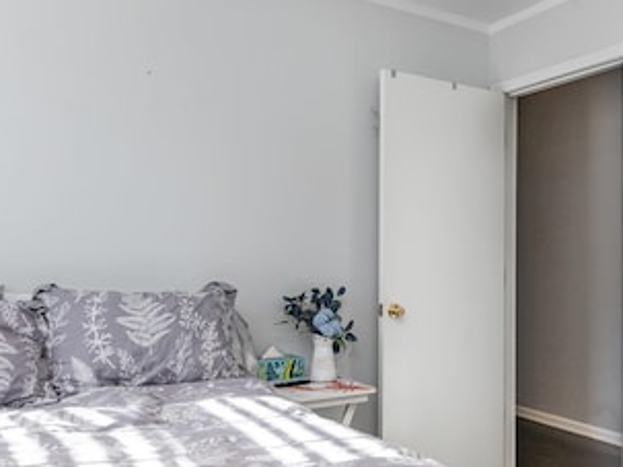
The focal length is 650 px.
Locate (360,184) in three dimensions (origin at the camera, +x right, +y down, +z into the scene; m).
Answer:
(0.26, -0.25, 3.36)

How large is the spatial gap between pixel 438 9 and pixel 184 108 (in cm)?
155

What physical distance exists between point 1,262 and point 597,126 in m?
3.64

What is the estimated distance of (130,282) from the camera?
2810 mm

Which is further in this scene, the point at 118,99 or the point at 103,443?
the point at 118,99

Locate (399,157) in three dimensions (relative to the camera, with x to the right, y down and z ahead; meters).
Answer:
(0.45, -0.38, 3.25)

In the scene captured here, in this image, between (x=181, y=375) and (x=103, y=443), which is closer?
(x=103, y=443)

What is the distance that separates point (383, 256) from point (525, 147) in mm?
2300

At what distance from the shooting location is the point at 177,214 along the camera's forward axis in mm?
2928

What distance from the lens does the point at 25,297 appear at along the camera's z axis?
2531 millimetres

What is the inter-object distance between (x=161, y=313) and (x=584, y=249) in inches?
124

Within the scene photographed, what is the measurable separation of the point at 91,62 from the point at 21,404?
4.61 feet

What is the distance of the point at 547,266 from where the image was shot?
4.71m

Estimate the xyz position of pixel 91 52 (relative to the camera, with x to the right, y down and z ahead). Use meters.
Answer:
(-0.87, -0.73, 2.80)

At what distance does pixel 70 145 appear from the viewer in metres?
2.75

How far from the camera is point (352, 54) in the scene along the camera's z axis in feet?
11.1

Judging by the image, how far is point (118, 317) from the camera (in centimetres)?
238

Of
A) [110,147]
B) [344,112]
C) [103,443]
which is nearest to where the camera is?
[103,443]

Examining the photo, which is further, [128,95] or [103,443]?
[128,95]

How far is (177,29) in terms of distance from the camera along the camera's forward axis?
9.73ft

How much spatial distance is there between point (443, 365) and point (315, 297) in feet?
2.55

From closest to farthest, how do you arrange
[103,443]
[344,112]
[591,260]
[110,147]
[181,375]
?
1. [103,443]
2. [181,375]
3. [110,147]
4. [344,112]
5. [591,260]

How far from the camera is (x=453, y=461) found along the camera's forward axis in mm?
3305
